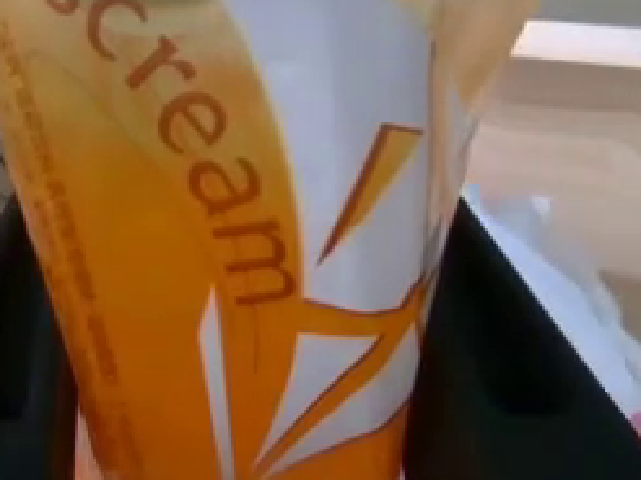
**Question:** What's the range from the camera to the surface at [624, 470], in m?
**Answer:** 0.080 m

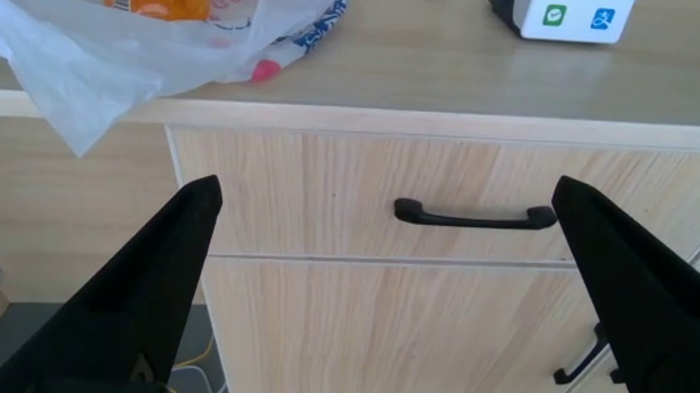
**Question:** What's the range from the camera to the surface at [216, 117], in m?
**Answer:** 0.276 m

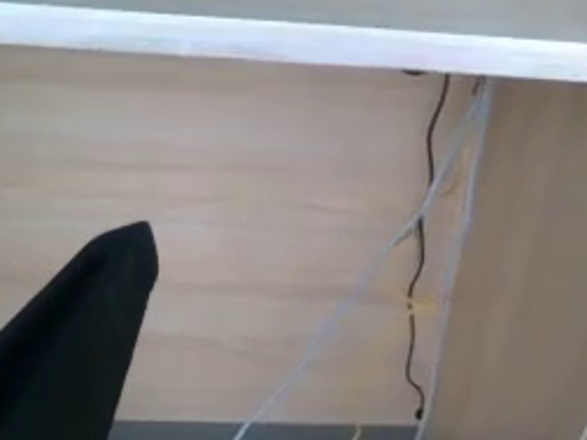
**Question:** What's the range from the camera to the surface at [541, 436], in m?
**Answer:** 0.606 m

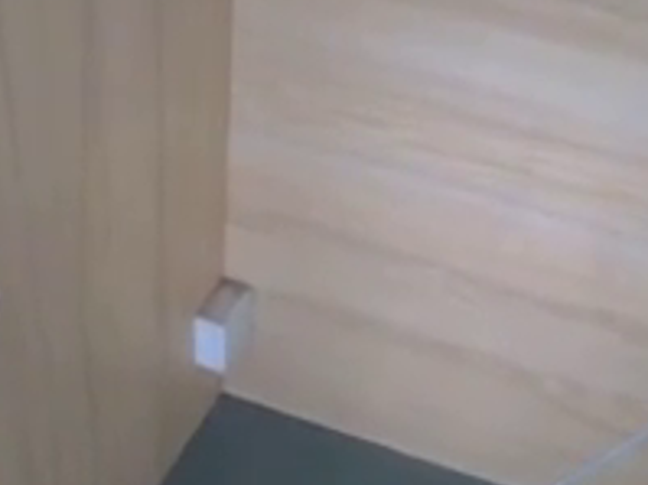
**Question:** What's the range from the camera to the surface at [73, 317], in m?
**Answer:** 0.945 m

